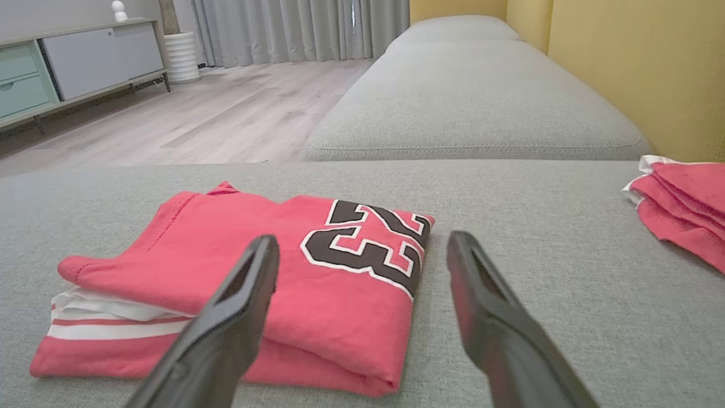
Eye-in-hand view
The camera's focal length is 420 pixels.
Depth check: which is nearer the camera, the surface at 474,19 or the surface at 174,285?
Should be the surface at 174,285.

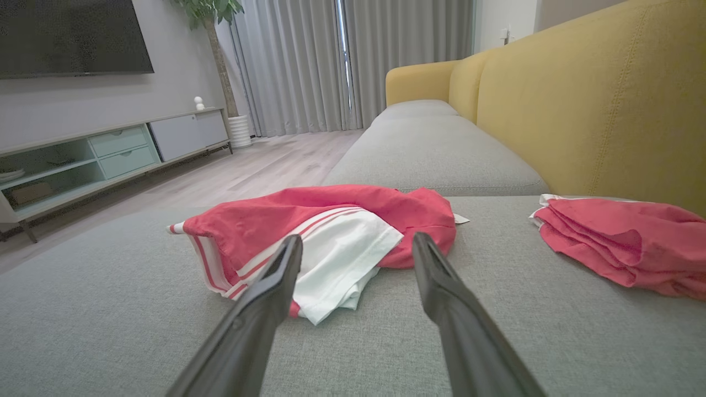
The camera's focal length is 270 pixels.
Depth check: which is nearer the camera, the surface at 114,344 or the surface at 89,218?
Should be the surface at 114,344.

